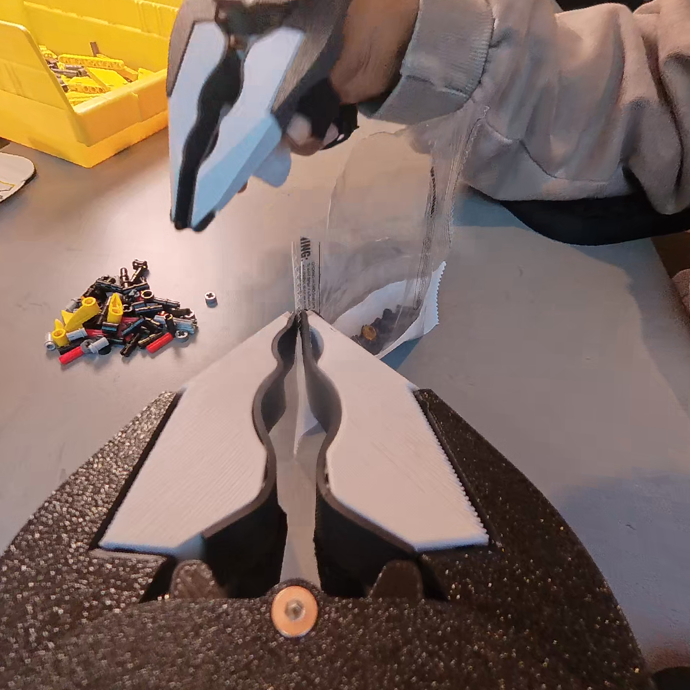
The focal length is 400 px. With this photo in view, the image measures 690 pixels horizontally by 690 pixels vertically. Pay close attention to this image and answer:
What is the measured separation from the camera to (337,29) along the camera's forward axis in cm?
18.8

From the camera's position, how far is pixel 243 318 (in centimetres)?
25.2

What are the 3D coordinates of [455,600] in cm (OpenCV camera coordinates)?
(1.5, 3.7, 5.8)

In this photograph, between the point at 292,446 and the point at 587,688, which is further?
the point at 292,446

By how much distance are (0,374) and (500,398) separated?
0.918 feet

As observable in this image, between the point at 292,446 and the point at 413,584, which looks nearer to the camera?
the point at 413,584

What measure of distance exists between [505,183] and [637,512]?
0.266m

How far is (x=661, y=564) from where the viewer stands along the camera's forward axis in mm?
191

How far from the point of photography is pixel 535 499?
0.244 ft

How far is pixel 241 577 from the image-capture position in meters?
0.157

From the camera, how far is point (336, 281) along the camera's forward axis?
115 millimetres

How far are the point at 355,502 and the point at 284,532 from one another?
11.9 cm

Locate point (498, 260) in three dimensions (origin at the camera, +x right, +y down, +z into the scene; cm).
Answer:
(11.7, -6.5, 32.6)

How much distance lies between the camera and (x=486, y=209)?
375 millimetres

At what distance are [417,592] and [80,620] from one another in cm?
4.7

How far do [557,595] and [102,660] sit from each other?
0.201ft

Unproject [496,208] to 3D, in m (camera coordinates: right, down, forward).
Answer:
(0.133, -0.122, 0.379)

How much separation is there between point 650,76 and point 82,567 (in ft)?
1.400

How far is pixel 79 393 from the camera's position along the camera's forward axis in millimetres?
201

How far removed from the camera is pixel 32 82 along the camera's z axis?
28.7cm
